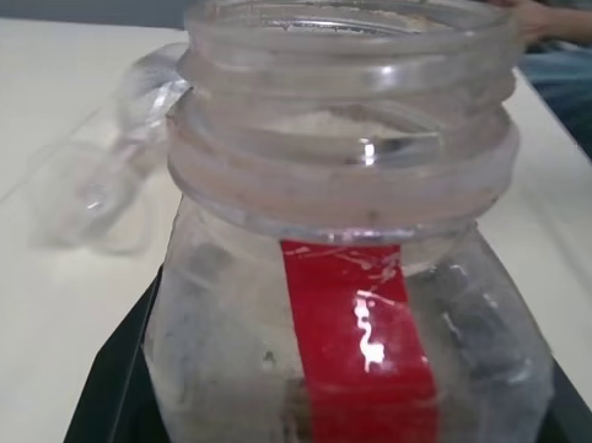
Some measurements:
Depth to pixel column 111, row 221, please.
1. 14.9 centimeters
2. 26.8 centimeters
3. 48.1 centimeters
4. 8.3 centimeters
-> 2
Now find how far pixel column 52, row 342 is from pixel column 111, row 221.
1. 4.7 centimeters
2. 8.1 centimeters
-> 2
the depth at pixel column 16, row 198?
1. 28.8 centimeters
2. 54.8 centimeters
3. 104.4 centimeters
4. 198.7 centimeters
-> 1
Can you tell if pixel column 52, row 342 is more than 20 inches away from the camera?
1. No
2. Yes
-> 1
